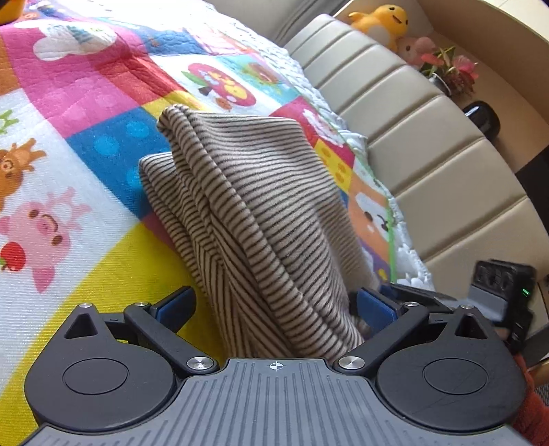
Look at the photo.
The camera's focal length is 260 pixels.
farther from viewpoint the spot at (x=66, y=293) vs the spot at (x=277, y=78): The spot at (x=277, y=78)
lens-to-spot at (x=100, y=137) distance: 6.6 inches
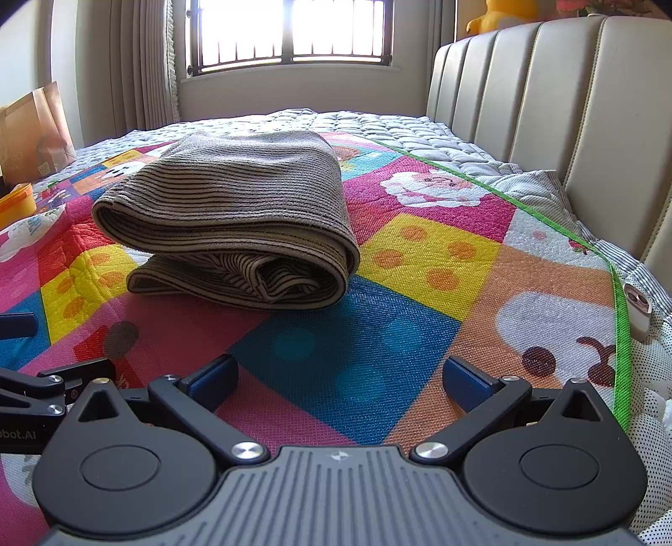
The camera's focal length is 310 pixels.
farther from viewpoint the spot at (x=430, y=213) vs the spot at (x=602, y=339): The spot at (x=430, y=213)
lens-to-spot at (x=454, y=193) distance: 12.2 inches
